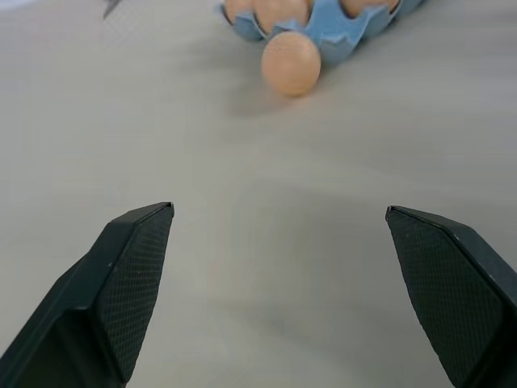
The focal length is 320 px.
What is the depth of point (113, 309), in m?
0.063
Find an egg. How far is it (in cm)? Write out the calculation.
Pixel: (292, 60)
Edge pixels: (281, 93), (301, 34)
Apparent size = √((301 − 281)² + (93 − 34)²) = 62 px
True size ≈ 4.0 cm
Distance = focal length × true size ÷ apparent size = 320 × 4.0 ÷ 62 = 20.6 cm
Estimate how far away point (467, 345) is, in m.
0.065
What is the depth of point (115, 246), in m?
0.068
